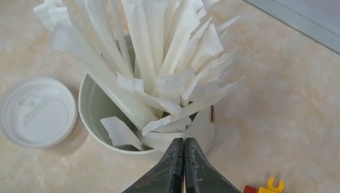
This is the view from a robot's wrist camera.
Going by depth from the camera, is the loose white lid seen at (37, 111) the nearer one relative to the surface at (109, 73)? no
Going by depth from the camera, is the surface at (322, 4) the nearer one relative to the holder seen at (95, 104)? no
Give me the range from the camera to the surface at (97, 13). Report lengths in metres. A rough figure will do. 0.18 m
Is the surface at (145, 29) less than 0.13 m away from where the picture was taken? no
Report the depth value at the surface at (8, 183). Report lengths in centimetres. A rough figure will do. 40 cm
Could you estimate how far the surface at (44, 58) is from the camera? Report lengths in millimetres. 454 mm
